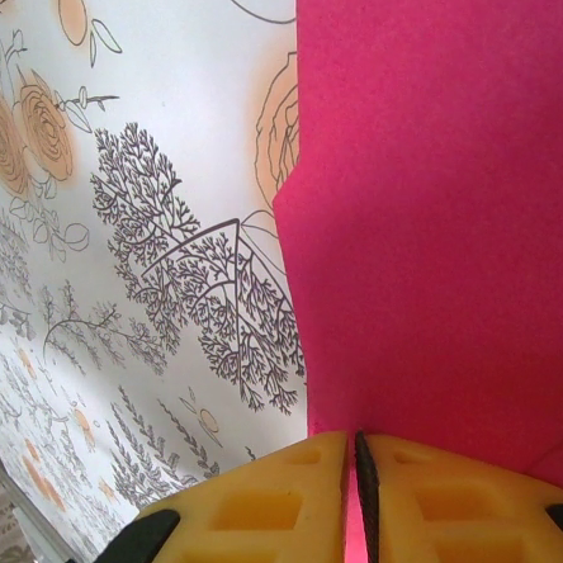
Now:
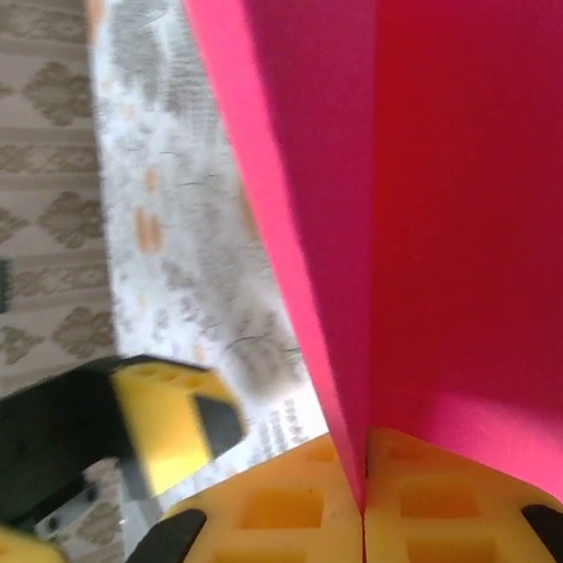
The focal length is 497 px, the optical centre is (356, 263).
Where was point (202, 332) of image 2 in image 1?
[18, 333]
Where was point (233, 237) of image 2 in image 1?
out of view
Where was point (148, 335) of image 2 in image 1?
out of view
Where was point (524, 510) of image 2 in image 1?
on the gripper
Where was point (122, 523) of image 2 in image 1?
[38, 562]
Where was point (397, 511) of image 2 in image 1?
on the gripper
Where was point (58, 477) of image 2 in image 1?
out of view
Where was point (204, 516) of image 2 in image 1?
on the gripper
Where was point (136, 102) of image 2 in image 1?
out of view
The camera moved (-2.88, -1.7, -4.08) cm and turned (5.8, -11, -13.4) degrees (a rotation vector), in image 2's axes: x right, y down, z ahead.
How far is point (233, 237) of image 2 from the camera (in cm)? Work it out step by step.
Match in image 1: out of view, so can't triangulate
Depth ≈ 24.9 cm
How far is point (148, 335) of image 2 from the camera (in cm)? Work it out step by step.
Match in image 1: out of view, so can't triangulate
Depth ≈ 42.0 cm
